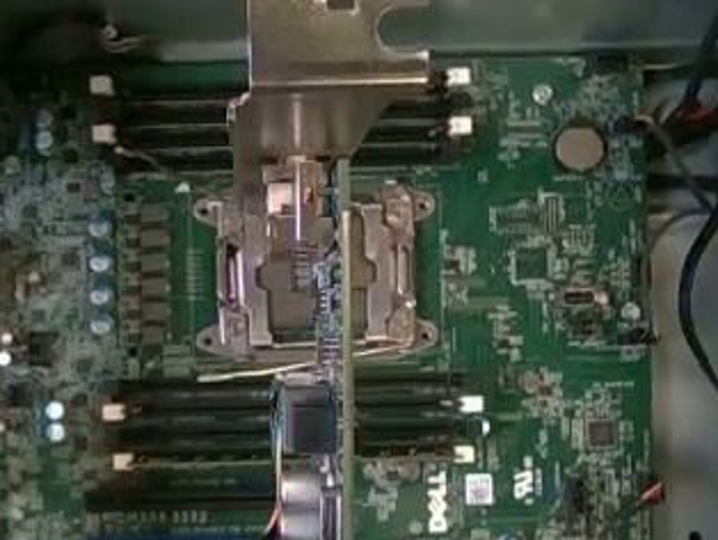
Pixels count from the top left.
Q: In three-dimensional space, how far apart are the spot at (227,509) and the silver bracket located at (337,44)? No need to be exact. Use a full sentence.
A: The distance of the spot at (227,509) from the silver bracket located at (337,44) is about 266 millimetres.
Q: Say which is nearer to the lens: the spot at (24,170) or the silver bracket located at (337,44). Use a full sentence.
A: Of the two, the spot at (24,170) and the silver bracket located at (337,44), the one nearest the camera is the silver bracket located at (337,44).
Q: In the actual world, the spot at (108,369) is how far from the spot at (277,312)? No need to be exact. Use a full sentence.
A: The vector from the spot at (108,369) to the spot at (277,312) has a length of 76 millimetres.
